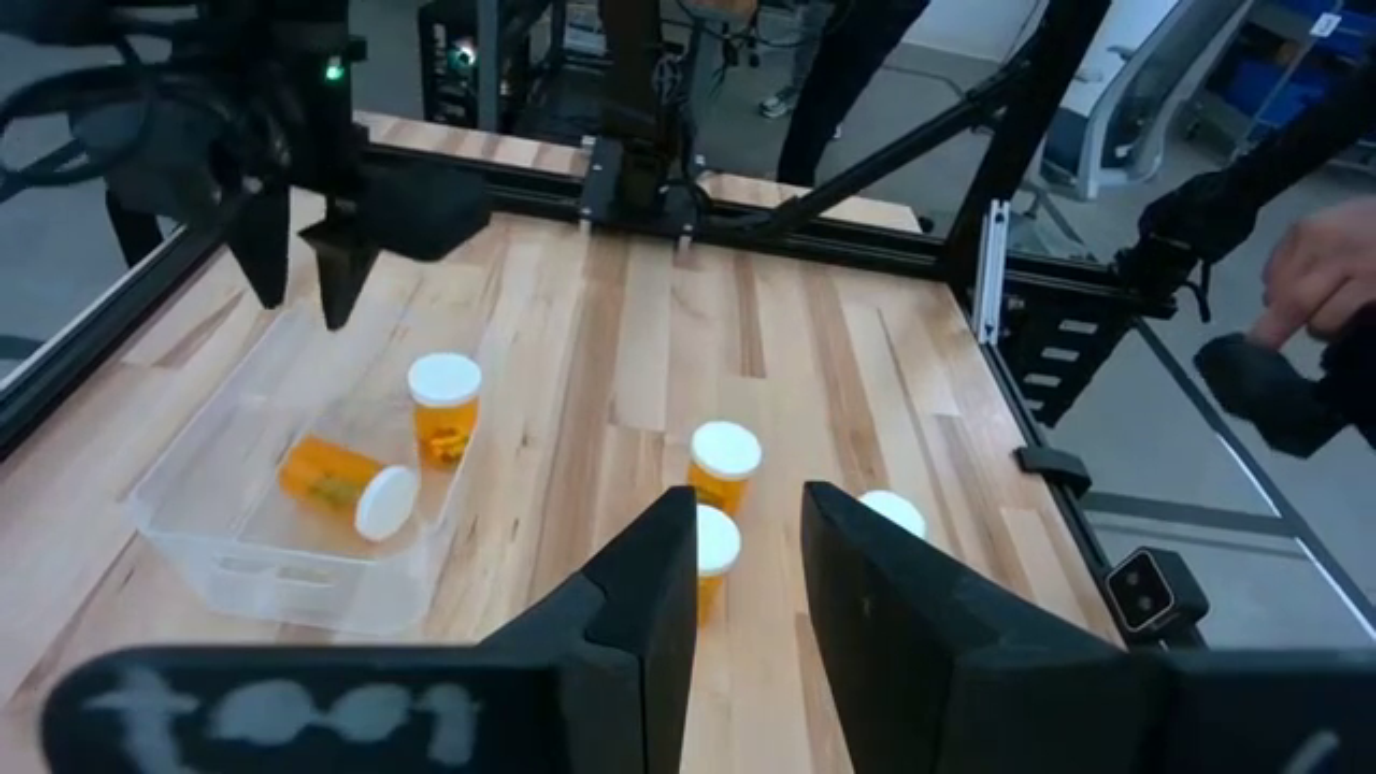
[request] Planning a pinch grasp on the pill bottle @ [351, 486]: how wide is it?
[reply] Just about 39 mm.
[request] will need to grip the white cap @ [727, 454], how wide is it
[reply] Close to 47 mm.
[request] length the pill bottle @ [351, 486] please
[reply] It comes to about 80 mm.
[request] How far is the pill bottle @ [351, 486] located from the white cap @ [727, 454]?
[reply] Around 227 mm, point to point.
